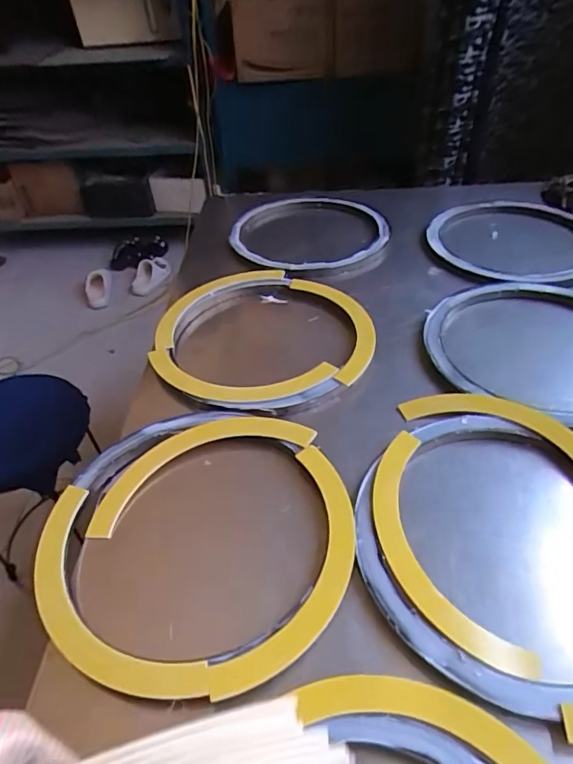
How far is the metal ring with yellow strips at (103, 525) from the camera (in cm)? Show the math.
Endpoints: (34, 558), (355, 558)
Physical size: about 35.4 cm
Apparent size = 355 - 34 = 321 px
Focal length: about 520 px
Distance from the camera = focal length * physical size / apparent size = 520 * 35.4 / 321 = 57.3 cm
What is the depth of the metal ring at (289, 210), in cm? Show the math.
Endpoints: (228, 235), (391, 235)
Physical size: about 35.1 cm
Apparent size = 391 - 228 = 163 px
Distance from the camera = focal length * physical size / apparent size = 520 * 35.1 / 163 = 112.0 cm
